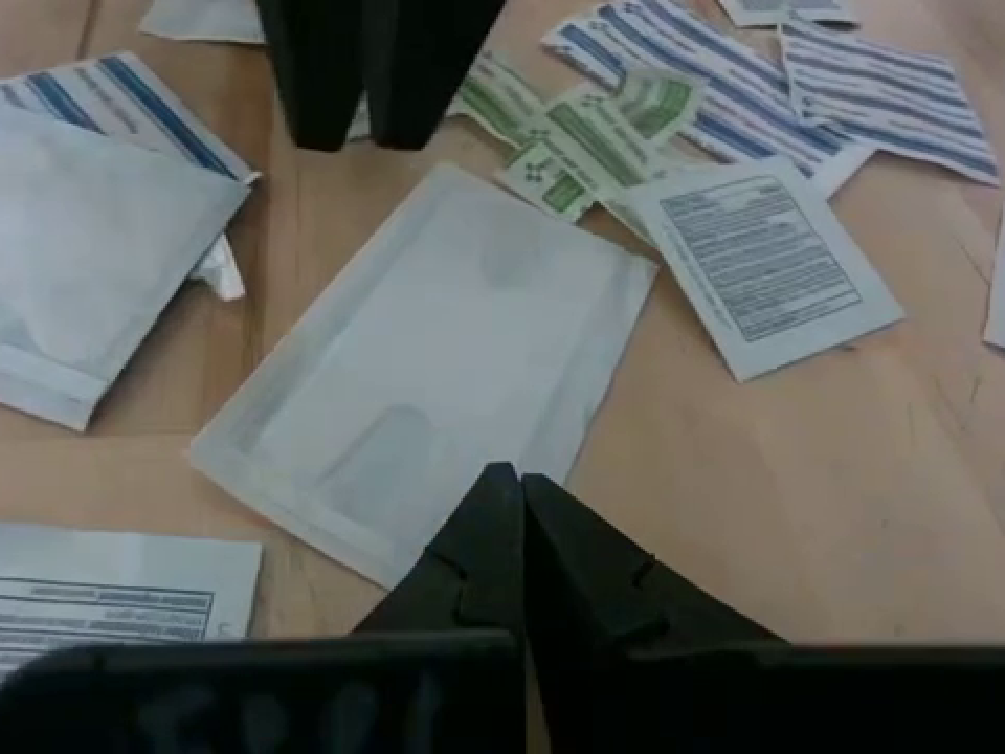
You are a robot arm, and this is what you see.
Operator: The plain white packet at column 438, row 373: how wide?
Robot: 5.6 centimetres
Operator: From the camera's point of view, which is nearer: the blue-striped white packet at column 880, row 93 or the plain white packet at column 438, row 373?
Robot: the plain white packet
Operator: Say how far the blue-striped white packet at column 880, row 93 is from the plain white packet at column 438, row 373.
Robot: 16.9 centimetres
